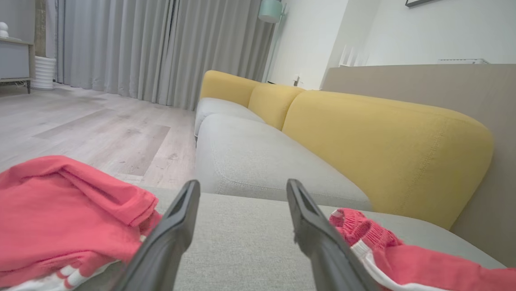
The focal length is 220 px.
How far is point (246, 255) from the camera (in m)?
0.27
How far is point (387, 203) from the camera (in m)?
0.73
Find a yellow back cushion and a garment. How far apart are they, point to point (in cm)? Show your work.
Yellow back cushion: pixel (410, 149), depth ≈ 69.0 cm
Garment: pixel (62, 217), depth ≈ 19.7 cm
Offset in the image plane ≈ 71.3 cm
Depth offset = 69.0 - 19.7 = 49.3 cm
Straight-line distance = √(offset in the image plane² + depth offset²) = √(71.3² + 49.3²) = 86.7 cm
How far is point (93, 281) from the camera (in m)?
0.19
